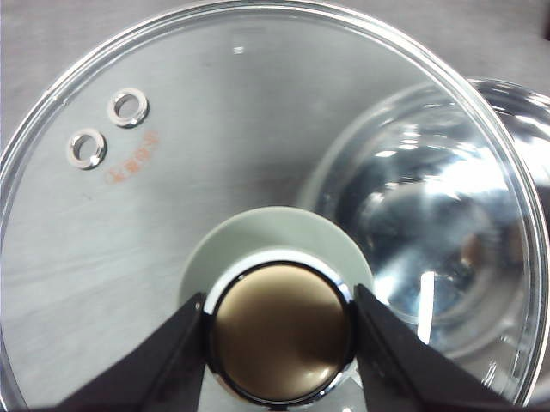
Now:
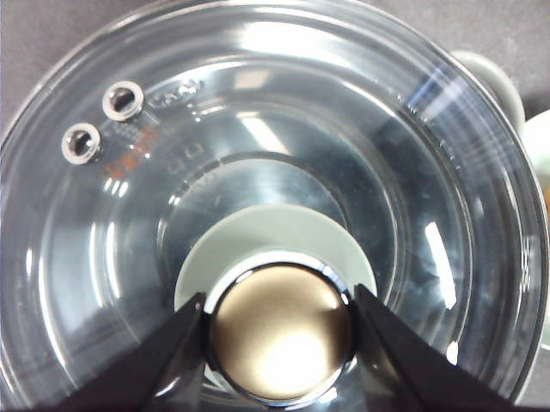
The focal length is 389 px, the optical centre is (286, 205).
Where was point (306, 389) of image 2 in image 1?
moved
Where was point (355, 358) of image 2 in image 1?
on the gripper
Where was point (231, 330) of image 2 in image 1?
moved
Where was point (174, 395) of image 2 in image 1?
on the gripper
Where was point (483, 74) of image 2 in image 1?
out of view
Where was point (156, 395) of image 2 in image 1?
on the gripper
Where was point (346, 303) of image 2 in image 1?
moved
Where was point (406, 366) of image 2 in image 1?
on the gripper
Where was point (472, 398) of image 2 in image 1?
on the gripper
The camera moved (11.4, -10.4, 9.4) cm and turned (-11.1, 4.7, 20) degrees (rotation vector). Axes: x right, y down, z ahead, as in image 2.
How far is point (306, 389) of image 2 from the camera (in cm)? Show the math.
Same point in image 1: it moved, so can't triangulate
Depth by eye ≈ 9.9 cm
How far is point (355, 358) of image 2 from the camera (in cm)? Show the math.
Same point in image 1: it moves with the camera, so can't triangulate
Depth by eye ≈ 8.6 cm
